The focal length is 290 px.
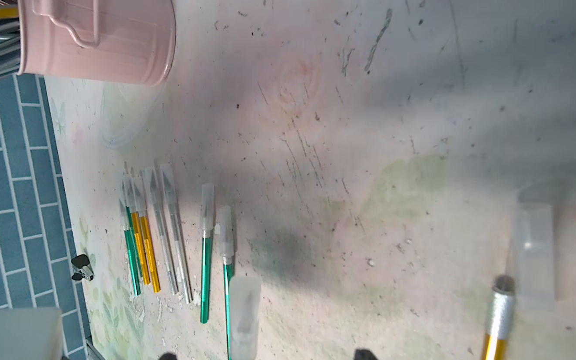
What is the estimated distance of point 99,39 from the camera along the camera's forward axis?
218mm

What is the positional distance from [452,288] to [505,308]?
2.1 cm

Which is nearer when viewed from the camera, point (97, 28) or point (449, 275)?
point (449, 275)

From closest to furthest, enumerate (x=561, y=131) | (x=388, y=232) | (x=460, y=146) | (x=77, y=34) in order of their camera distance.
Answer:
(x=561, y=131) → (x=460, y=146) → (x=388, y=232) → (x=77, y=34)

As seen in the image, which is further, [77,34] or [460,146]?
[77,34]

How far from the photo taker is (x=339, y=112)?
17.9cm

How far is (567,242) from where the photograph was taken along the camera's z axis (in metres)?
0.126

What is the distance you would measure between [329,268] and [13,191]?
0.721 metres

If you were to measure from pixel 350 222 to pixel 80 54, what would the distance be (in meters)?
0.235

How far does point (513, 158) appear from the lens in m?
0.133

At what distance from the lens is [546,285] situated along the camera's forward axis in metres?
0.130

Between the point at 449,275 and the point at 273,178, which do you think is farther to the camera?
the point at 273,178

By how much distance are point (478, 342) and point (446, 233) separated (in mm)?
51

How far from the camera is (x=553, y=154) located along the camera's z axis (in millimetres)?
126

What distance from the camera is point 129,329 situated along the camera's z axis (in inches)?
17.97

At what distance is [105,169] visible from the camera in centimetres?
42.9

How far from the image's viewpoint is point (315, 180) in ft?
0.639

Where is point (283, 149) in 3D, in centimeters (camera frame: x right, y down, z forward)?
(-0.4, -1.9, 20.8)

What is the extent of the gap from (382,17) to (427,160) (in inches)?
2.81

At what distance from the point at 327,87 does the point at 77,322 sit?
31.51 inches

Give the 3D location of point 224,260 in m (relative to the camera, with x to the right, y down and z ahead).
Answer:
(-0.057, 0.068, 0.253)

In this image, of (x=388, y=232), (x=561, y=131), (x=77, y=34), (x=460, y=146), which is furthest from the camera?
(x=77, y=34)

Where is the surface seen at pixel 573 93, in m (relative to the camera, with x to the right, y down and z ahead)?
(0.104, -0.029, 0.121)
